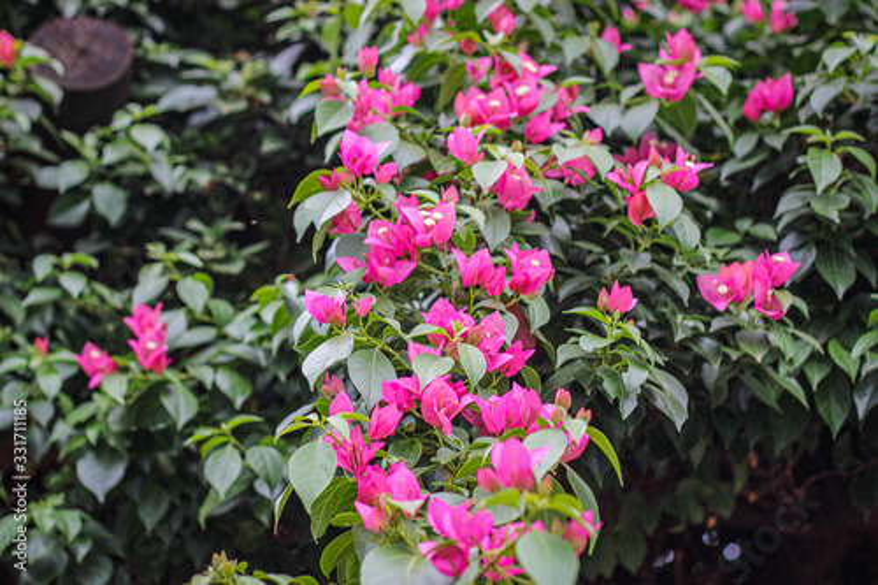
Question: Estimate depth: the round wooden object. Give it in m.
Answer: Approx. 1.67m.

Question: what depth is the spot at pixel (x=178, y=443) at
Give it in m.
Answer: Approx. 1.36m.

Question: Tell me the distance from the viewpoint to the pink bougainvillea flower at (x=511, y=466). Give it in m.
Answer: Approx. 0.83m.

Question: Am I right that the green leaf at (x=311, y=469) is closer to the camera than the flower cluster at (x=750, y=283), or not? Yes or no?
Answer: Yes.

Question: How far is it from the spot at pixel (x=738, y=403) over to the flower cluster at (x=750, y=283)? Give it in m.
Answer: Approx. 0.18m.

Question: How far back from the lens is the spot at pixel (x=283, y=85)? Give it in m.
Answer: Approx. 1.68m.

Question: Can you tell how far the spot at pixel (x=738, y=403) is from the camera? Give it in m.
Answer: Approx. 1.24m.

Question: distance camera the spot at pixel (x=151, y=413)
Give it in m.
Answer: Approx. 1.33m.

